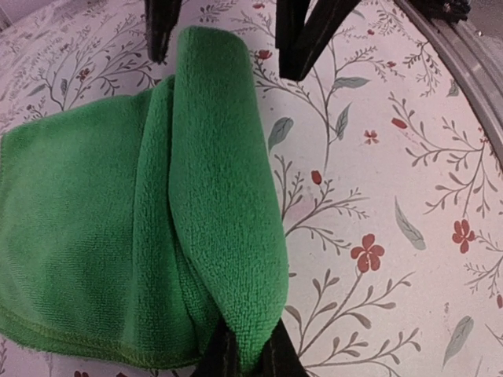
1. Must the jaws be moved left so they line up with the green cloth at pixel (142, 228)? (yes/no)
Yes
2. Measured only along the gripper's pointing direction, how far away from the fingertips is the green cloth at pixel (142, 228)? In m, please.
About 0.022 meters
